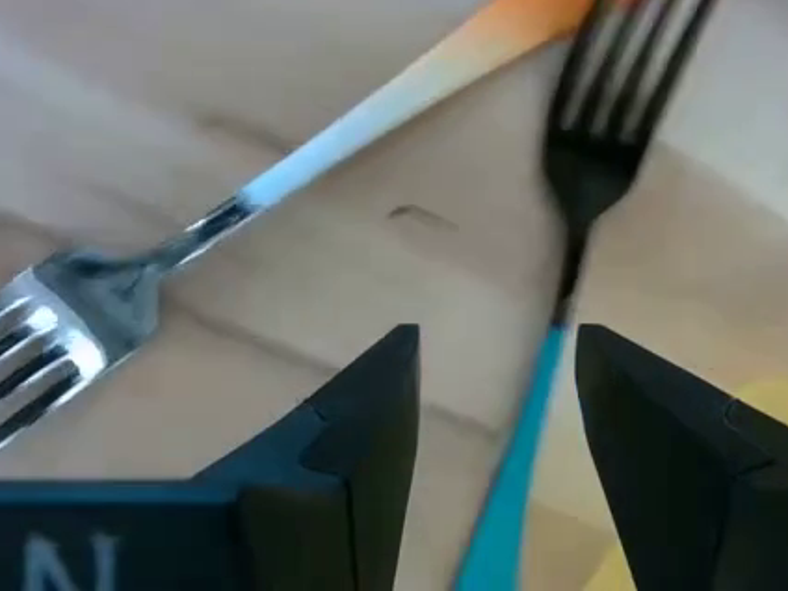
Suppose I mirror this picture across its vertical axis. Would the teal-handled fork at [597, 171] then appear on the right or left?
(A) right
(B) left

B

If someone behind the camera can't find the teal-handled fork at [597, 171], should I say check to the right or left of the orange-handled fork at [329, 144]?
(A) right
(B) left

A

